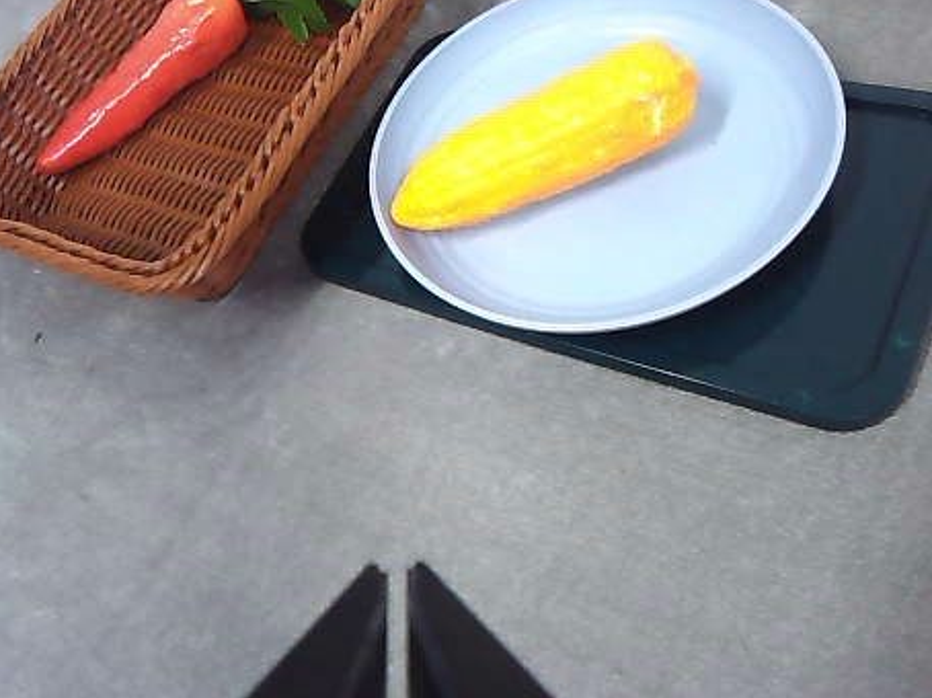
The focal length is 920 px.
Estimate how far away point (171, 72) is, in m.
0.49
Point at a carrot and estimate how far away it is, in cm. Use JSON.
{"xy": [200, 27], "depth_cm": 48.4}
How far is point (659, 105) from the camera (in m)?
0.38
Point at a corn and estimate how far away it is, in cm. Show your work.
Position in the image: (618, 105)
Opposite edges: (393, 216), (694, 71)
Apparent span = sqrt((694 - 393)^2 + (216 - 71)^2) = 334 px
Physical span ≈ 13.7 cm
Distance from the camera = focal length * physical span / apparent span = 920 * 13.7 / 334 = 37.7 cm
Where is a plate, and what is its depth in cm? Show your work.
Position in the image: (651, 239)
Opposite edges: (380, 231), (835, 71)
Apparent span = sqrt((835 - 380)^2 + (231 - 71)^2) = 482 px
Physical span ≈ 19.6 cm
Distance from the camera = focal length * physical span / apparent span = 920 * 19.6 / 482 = 37.4 cm
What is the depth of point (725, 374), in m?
0.35
